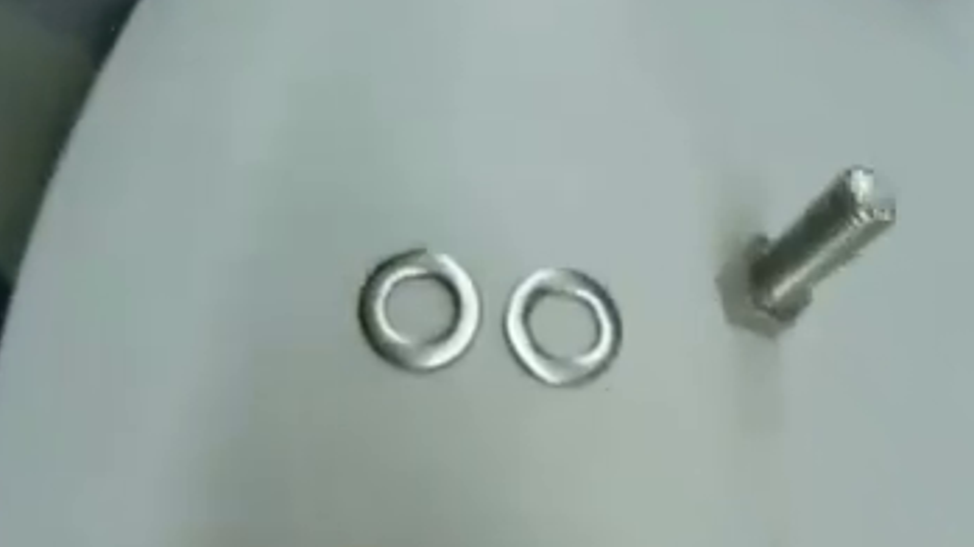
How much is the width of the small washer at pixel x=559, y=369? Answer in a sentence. That'd be about 3.5 cm.
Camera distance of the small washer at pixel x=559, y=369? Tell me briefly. Somewhere near 16.7 cm.
